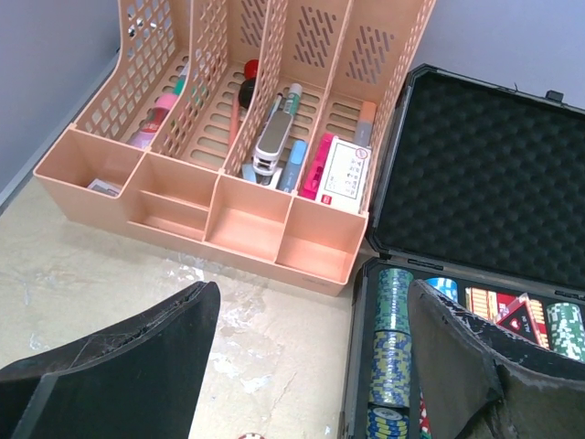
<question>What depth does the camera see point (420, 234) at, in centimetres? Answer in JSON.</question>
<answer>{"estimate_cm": 44.8}</answer>
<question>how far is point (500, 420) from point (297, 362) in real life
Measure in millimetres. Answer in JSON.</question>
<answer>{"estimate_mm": 375}</answer>
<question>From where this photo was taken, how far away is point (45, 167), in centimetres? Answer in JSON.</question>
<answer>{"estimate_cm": 41.0}</answer>
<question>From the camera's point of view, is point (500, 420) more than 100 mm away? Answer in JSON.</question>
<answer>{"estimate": false}</answer>
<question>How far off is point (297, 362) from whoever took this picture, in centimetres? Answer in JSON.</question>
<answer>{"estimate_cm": 41.9}</answer>
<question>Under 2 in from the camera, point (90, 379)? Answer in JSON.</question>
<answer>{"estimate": false}</answer>
